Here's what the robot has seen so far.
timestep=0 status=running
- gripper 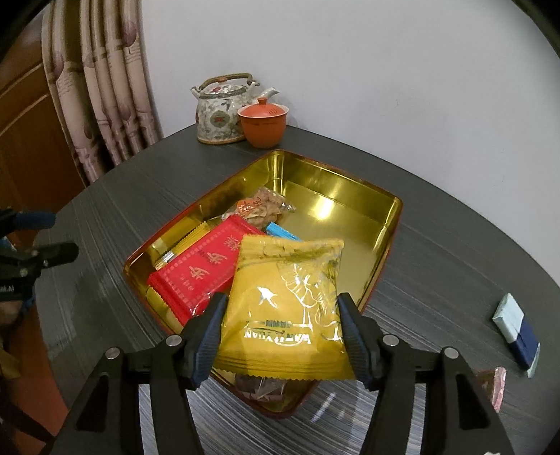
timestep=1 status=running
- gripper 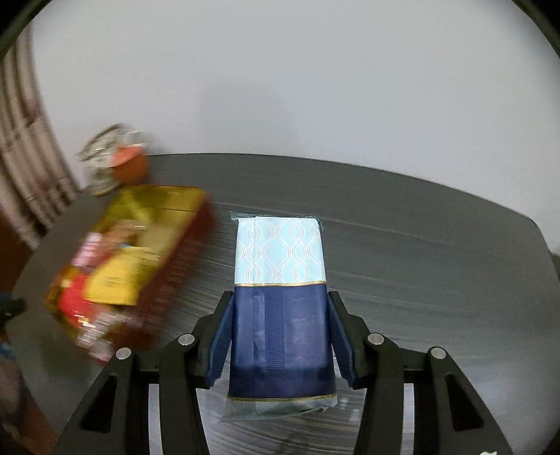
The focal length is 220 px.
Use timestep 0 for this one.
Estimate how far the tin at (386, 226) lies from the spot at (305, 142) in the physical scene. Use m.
0.240 m
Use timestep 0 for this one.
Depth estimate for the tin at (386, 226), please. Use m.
0.246 m
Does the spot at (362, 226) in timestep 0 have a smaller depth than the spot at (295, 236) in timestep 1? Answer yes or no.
no
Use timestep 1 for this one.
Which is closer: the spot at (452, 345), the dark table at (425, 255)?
the spot at (452, 345)
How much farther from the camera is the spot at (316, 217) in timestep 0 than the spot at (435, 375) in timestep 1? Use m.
0.213 m
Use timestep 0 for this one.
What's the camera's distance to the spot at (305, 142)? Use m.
0.406 m
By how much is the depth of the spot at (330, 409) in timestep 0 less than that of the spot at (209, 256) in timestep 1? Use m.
0.132 m
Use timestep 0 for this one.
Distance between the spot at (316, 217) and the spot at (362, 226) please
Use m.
0.056 m
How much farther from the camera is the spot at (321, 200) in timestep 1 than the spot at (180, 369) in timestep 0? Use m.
0.254 m
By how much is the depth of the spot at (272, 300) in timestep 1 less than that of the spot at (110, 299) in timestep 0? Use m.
0.075 m
